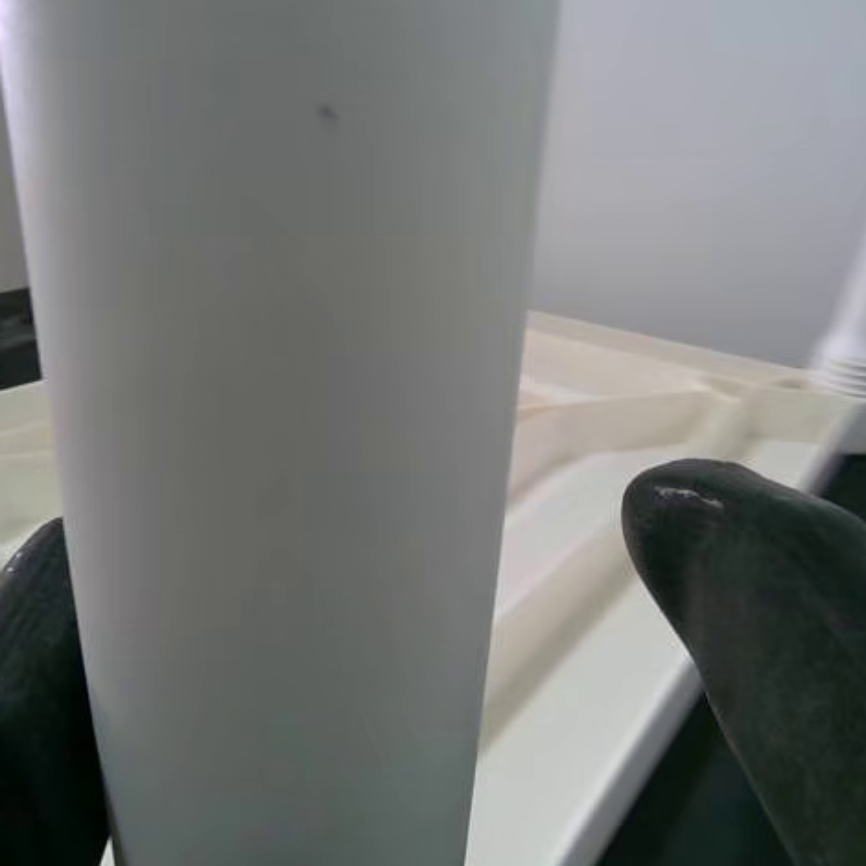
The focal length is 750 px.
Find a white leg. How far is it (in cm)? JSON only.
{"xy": [314, 667], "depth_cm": 5.9}
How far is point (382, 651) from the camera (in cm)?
6.1
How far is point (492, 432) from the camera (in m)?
0.063
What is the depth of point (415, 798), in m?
0.068
